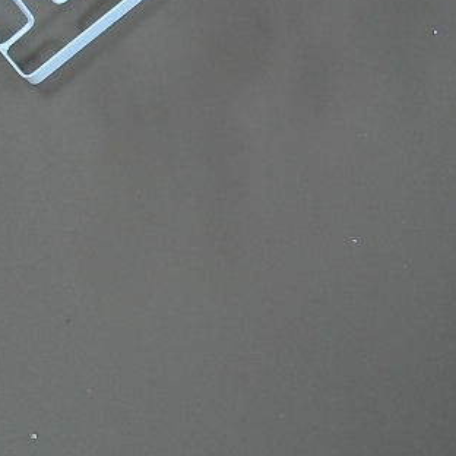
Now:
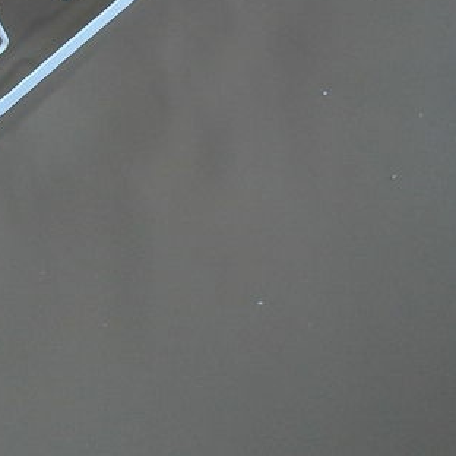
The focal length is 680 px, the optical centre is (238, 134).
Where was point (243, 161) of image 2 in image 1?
[344, 96]
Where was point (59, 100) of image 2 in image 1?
[160, 20]
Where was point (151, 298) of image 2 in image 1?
[242, 226]
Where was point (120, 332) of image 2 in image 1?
[210, 256]
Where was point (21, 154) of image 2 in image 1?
[119, 72]
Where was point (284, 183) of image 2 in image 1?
[385, 121]
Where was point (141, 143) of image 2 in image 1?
[240, 70]
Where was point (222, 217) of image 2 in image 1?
[319, 151]
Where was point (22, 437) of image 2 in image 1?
[109, 349]
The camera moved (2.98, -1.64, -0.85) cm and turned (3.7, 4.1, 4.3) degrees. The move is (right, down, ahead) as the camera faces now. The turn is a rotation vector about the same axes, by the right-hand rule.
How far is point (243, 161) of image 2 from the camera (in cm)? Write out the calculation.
In image 1: (344, 96)
Lens distortion: small
Corrected for the turn = (344, 96) rotated by (-3.7, -4.1, -4.3) degrees = (293, 134)
Disparity in x = 293 − 243 = 50 px
Pixels from centre = 293 − 238 = 55 px
Depth = (focal length × move right − pixels from centre × move ahead) ÷ disparity = (680 × 2.98 − 55 × (-0.85)) ÷ 50 = (2026.4 − (-46.75)) ÷ 50 = 2073.15 ÷ 50 = 41.5 cm
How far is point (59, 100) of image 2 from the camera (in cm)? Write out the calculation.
In image 1: (160, 20)
Lens distortion: small
Corrected for the turn = (160, 20) rotated by (-3.7, -4.1, -4.3) degrees = (104, 72)
Disparity in x = 104 − 59 = 45 px
Pixels from centre = 104 − 238 = -134 px
Depth = (focal length × move right − pixels from centre × move ahead) ÷ disparity = (680 × 2.98 − (-134) × (-0.85)) ÷ 45 = (2026.4 − 113.9) ÷ 45 = 1912.5 ÷ 45 = 42.5 cm
